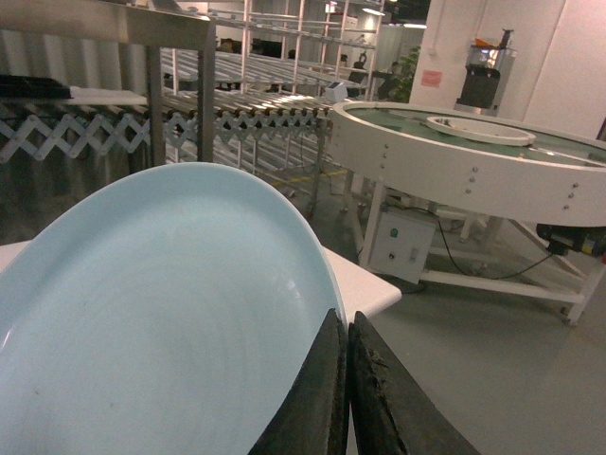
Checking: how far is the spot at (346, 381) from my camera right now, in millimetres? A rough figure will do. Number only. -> 87
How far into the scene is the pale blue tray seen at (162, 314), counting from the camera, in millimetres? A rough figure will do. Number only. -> 152
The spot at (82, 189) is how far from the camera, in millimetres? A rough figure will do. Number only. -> 2263
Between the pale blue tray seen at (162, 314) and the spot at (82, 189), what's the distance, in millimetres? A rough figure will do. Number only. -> 2490
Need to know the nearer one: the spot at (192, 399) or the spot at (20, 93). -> spot at (192, 399)
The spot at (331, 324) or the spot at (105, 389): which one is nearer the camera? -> spot at (331, 324)
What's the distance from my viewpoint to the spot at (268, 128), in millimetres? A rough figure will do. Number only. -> 2285
